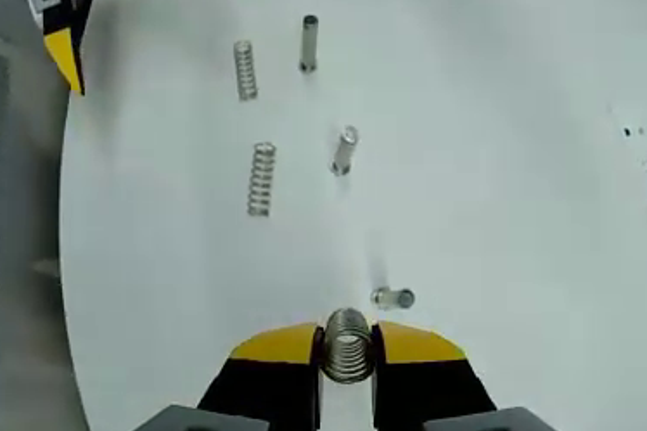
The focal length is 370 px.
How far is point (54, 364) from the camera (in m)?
0.196
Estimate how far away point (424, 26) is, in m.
0.342
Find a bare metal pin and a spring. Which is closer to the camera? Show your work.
Bare metal pin: at (348, 139), depth: about 22.5 cm
Spring: at (263, 151), depth: about 27.1 cm
Comparison: 22.5 < 27.1
Closer: bare metal pin
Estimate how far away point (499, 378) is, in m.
0.229
